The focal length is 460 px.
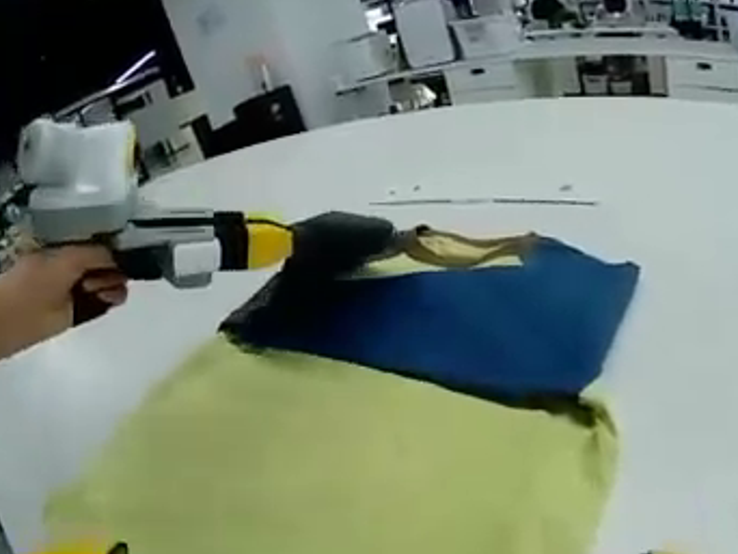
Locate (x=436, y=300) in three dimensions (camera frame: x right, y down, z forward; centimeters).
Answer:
(5.3, 1.8, 35.2)

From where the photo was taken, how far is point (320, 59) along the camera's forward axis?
2.699 metres

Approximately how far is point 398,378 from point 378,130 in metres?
0.859

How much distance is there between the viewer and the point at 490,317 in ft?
1.028

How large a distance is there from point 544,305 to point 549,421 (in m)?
0.105

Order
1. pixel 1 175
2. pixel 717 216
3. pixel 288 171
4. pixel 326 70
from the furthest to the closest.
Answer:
pixel 1 175, pixel 326 70, pixel 288 171, pixel 717 216

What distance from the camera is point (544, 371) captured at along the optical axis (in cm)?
25.1

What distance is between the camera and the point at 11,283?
216mm

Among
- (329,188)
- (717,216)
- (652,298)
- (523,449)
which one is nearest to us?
(523,449)

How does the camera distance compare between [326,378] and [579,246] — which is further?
[579,246]

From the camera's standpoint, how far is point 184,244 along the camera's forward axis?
25.6 centimetres

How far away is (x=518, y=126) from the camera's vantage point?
0.770 metres

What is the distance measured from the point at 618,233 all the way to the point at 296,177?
63.3 cm

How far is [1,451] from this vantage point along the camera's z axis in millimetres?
366

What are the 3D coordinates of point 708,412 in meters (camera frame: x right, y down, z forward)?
(0.188, 0.067, 0.192)

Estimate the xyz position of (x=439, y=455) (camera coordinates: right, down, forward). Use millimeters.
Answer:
(38, 96, 230)

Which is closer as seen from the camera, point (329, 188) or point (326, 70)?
point (329, 188)

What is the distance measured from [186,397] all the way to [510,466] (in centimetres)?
26.0

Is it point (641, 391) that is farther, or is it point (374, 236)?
point (374, 236)

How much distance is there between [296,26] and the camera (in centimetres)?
253.8

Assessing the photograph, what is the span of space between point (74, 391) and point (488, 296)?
0.443 metres

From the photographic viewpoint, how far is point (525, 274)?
0.348 m

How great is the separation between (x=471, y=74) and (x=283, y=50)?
1.155 m
